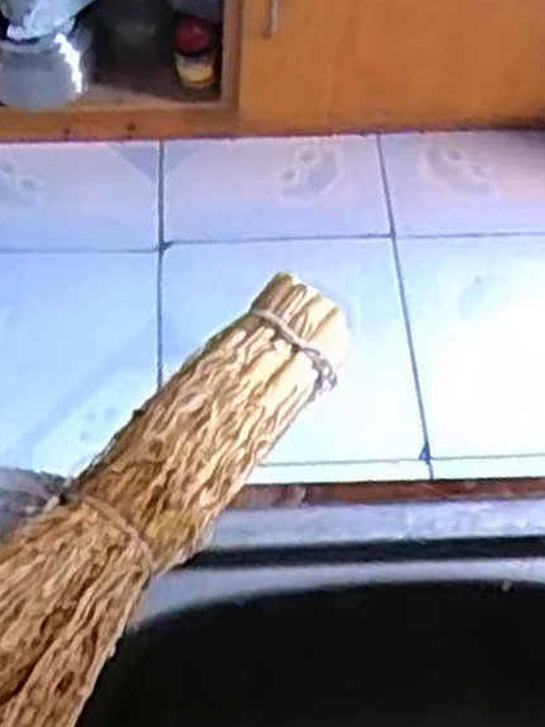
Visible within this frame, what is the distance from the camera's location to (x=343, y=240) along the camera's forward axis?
1271mm

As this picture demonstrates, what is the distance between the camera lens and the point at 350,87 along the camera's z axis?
4.134 feet

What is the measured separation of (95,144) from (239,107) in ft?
0.619

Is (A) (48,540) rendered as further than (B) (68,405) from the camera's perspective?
No

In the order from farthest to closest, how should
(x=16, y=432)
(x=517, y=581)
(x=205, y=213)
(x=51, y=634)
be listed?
(x=205, y=213)
(x=16, y=432)
(x=517, y=581)
(x=51, y=634)

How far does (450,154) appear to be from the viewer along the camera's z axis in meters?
1.325

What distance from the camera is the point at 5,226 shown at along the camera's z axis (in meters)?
1.234

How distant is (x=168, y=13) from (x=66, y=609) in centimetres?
97.3

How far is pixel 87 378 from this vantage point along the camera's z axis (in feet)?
3.848

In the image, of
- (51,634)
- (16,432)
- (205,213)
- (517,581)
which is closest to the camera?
(51,634)

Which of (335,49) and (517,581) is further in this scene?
(335,49)

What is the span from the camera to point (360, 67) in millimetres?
1232

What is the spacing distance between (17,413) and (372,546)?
2.734 ft

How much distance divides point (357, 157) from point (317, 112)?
78 millimetres

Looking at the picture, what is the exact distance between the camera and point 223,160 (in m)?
1.286

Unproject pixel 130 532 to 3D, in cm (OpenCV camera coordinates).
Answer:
(-4.5, 5.2, 33.4)

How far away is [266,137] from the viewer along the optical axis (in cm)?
130.0

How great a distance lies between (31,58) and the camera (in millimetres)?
1137

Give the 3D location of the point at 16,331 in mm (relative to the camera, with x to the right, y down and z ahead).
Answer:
(-292, -38, 1174)

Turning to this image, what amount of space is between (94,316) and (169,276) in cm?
10.4

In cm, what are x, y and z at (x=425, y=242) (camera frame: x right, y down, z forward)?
(18.9, -15.0, 126.9)

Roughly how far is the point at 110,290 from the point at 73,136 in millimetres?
216

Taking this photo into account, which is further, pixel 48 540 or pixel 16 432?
pixel 16 432
